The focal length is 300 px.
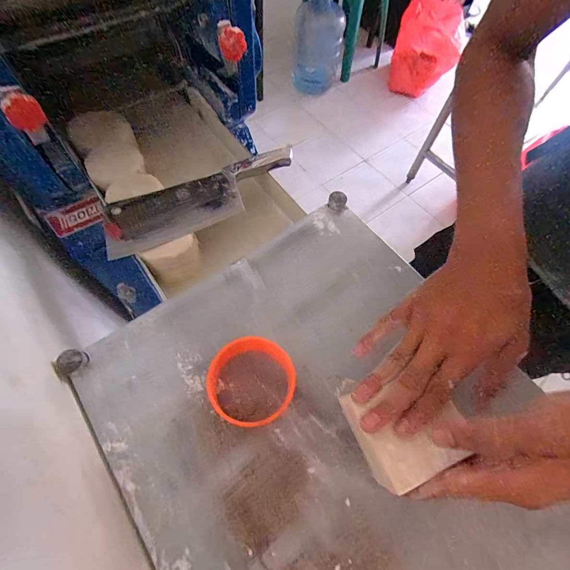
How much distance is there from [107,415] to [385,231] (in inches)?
51.71

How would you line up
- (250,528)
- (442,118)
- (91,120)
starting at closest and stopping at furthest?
(250,528) < (91,120) < (442,118)

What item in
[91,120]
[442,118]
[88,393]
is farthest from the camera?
[442,118]

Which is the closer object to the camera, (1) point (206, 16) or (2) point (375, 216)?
(1) point (206, 16)

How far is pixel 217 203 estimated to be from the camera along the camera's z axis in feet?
1.450

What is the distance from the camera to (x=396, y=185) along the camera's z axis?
1480 millimetres

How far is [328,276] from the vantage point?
377 mm

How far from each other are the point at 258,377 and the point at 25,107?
37.1cm

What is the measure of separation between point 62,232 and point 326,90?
1.792 m

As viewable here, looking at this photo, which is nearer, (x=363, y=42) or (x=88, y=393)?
(x=88, y=393)

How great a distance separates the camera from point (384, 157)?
152.5 centimetres

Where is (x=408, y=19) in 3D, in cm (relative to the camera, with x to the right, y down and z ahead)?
(69.6, -149.4, 169.0)

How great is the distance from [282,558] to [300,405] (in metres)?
0.122

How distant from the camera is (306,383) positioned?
32.0cm

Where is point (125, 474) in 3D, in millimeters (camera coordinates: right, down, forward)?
(-142, 170, 268)

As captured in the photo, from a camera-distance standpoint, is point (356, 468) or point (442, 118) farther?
point (442, 118)

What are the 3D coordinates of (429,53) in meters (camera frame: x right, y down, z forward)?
(0.811, -1.306, 1.688)

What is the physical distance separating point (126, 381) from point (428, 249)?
2.095ft

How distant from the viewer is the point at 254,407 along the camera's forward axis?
304 millimetres

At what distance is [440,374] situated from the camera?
0.799 feet

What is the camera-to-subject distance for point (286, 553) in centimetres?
25.5

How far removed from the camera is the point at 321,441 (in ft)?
0.969

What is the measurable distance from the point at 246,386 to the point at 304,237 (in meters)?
0.196
